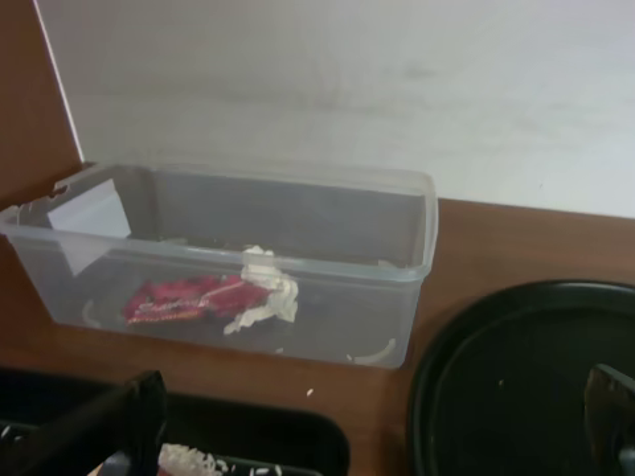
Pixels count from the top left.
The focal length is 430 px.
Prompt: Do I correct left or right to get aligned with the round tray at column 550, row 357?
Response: right

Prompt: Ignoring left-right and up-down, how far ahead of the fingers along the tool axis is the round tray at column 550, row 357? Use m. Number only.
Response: 0.204

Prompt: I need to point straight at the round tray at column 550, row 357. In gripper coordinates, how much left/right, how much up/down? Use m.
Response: 0.142 right, 0.171 down

